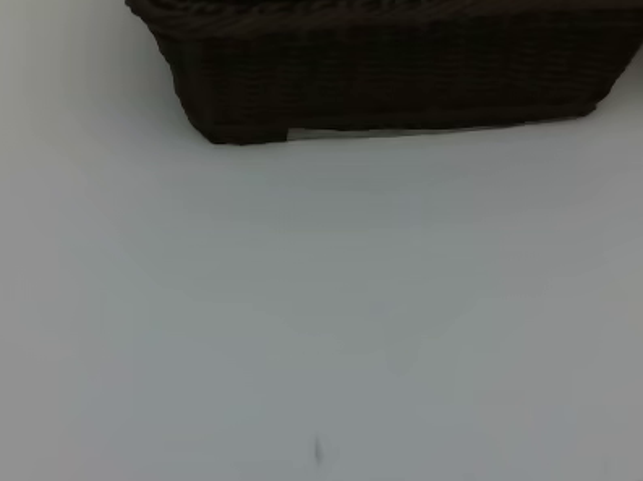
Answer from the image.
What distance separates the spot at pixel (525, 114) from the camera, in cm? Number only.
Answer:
55.6
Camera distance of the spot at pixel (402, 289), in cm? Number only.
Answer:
48.0
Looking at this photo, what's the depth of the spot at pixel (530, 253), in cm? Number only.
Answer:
50.3
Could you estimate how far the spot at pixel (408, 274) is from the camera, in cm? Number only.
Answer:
48.7
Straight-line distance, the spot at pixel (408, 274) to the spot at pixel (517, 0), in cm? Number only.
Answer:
13.9
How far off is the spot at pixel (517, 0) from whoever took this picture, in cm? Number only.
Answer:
47.5
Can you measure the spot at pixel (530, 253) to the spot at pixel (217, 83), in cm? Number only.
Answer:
17.9
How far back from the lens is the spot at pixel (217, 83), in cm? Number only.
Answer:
49.5
